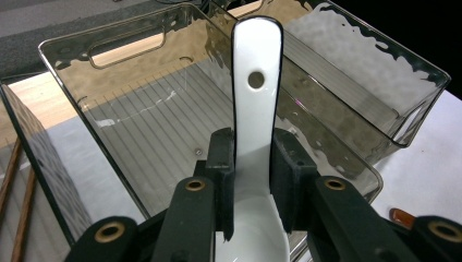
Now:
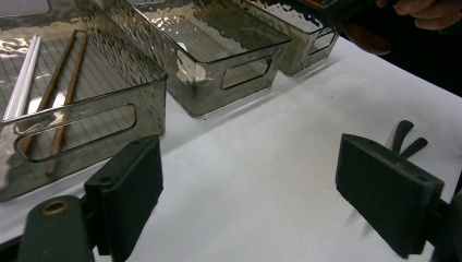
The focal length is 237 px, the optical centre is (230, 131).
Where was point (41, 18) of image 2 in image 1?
out of view
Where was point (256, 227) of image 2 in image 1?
out of view
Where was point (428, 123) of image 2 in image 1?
out of view
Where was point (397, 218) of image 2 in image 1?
on the gripper
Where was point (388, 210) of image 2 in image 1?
on the gripper
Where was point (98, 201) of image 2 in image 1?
on the gripper
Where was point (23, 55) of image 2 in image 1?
out of view
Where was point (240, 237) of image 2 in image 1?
out of view
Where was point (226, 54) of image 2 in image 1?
hidden
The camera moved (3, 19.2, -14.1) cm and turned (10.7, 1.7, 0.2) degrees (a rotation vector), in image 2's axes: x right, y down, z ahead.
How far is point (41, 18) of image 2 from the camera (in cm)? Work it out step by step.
In image 1: out of view, so can't triangulate
Estimated depth ≈ 33.0 cm
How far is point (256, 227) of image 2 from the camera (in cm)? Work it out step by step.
In image 1: out of view, so can't triangulate
Estimated depth ≈ 21.2 cm
